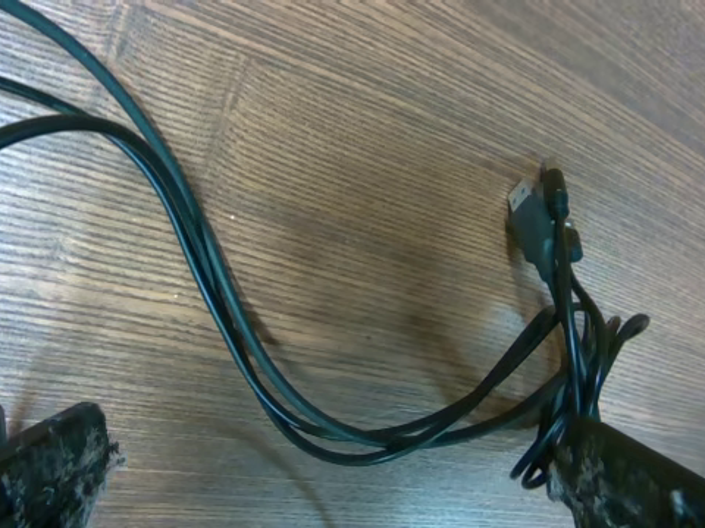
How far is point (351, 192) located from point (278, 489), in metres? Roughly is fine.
~0.12 m
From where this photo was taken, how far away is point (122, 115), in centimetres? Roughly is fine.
~14 cm
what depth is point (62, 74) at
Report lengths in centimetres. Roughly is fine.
~14 cm
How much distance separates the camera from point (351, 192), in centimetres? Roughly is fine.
~18 cm
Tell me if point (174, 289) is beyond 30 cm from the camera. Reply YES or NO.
NO
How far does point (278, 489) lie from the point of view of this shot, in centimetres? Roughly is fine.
~19 cm
